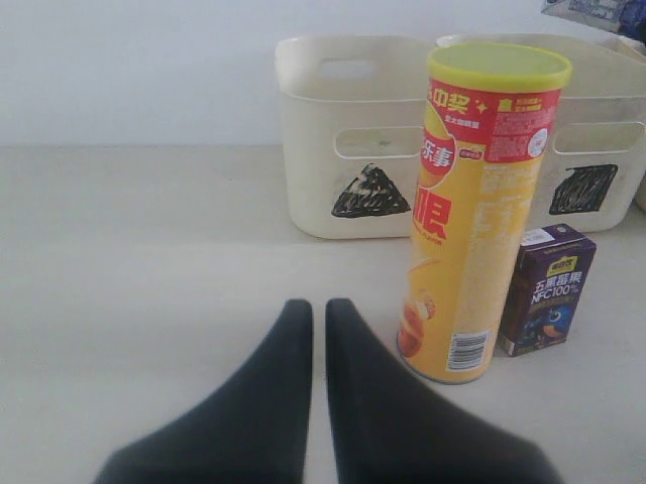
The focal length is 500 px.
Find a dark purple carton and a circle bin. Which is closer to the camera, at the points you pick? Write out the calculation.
Dark purple carton: pixel (555, 254), depth ≈ 30.8 cm
Circle bin: pixel (353, 90), depth ≈ 63.9 cm
Comparison: 30.8 < 63.9
Answer: dark purple carton
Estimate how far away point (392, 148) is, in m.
0.657
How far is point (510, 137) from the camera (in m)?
0.236
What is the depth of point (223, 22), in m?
0.601
